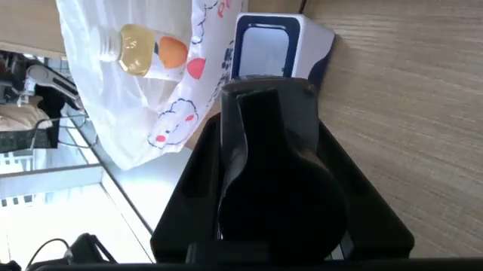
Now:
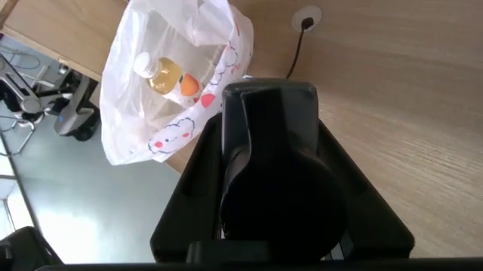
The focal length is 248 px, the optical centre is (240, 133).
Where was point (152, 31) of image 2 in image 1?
out of view
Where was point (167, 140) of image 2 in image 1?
[167, 131]
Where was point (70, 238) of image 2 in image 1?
[155, 207]
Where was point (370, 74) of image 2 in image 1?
out of view
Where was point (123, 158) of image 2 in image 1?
[135, 158]
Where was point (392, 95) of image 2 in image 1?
out of view
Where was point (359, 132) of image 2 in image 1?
[453, 56]
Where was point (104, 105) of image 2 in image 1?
[90, 106]
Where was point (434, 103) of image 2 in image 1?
out of view
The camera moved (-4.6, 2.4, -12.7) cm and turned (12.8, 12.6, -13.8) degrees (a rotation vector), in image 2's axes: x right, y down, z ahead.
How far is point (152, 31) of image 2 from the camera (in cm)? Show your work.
In image 1: out of view, so can't triangulate
Depth by eye ≈ 46.5 cm
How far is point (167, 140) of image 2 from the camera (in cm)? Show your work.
In image 1: (167, 131)
Lens distortion: small
With the camera's turn undone = (167, 131) rotated by (-12.8, -12.6, 13.8) degrees = (97, 163)
Parallax in x = 97 - 167 = -70 px
Pixels from centre = 97 - 240 = -143 px
Depth = (focal length * move right - pixels from centre * move ahead) / parallax = (248 * (-4.6) - (-143) * (-12.7)) / (-70) = (-1140.8 - 1816.1) / (-70) = -2956.9 / (-70) = 42.2 cm
